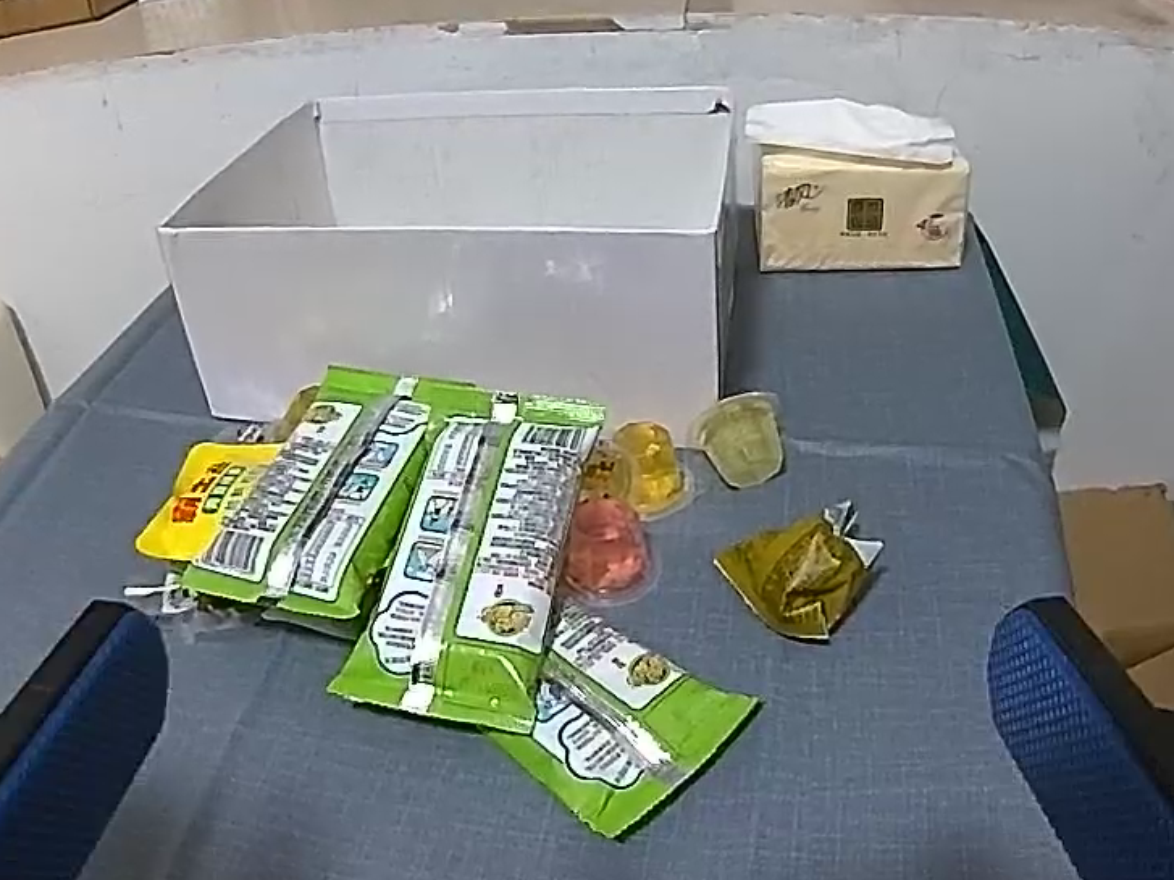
If the crumpled green wrapper is the reference, is the tissue box located at [856, 204] closer to the camera or farther away?
=> farther
Does the open white box located at [459, 273] need to move down or up in the image so that it reaches the crumpled green wrapper?
=> down
On the image's horizontal axis, does the open white box located at [459, 273] fall left or right of the tissue box located at [856, 204]?
=> left
To sit in the horizontal centre of the image, should the crumpled green wrapper move right or left?
=> left
To reach the yellow packet, which vertical direction in the picture must the tissue box located at [856, 204] travel?
=> down
In relation to the yellow packet, is the crumpled green wrapper right or left in the image?
=> right
Is the crumpled green wrapper less than 100 mm wide from edge to edge? (yes/no)
=> Yes.
